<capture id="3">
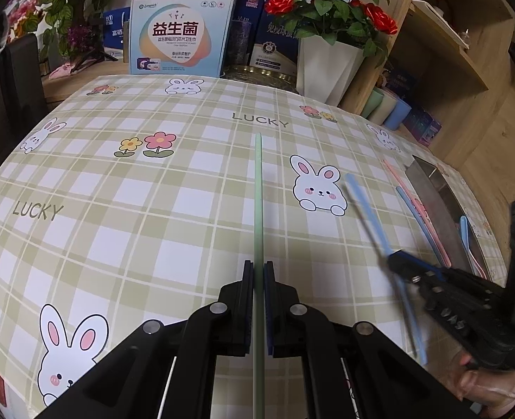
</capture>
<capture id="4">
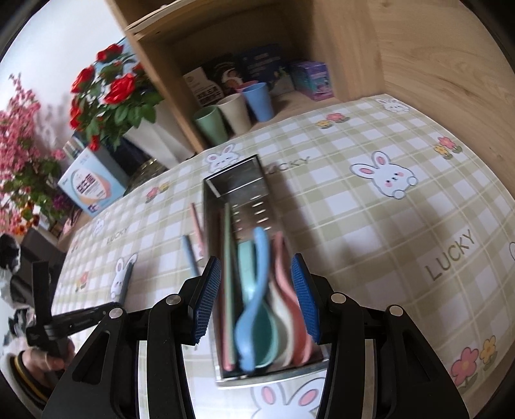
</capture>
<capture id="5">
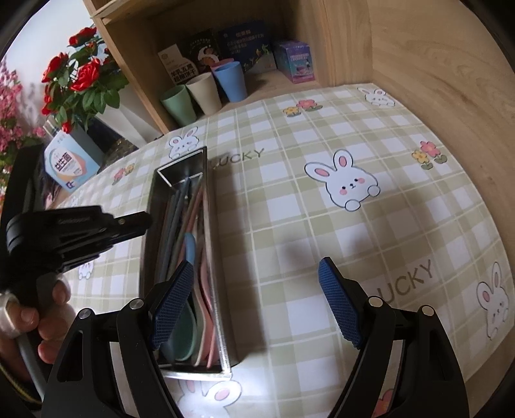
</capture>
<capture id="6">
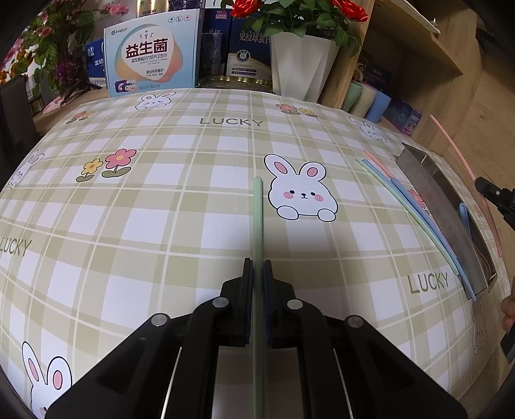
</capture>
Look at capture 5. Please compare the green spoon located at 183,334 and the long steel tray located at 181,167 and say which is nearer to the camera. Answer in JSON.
{"answer": "green spoon"}

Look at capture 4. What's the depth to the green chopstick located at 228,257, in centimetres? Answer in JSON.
{"answer_cm": 21.7}

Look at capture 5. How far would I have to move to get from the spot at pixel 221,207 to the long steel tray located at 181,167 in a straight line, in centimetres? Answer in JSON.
{"answer_cm": 10.3}

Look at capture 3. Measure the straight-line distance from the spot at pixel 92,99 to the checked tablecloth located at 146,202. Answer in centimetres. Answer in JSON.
{"answer_cm": 32.2}

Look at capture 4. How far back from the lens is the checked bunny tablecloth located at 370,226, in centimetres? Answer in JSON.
{"answer_cm": 19.9}

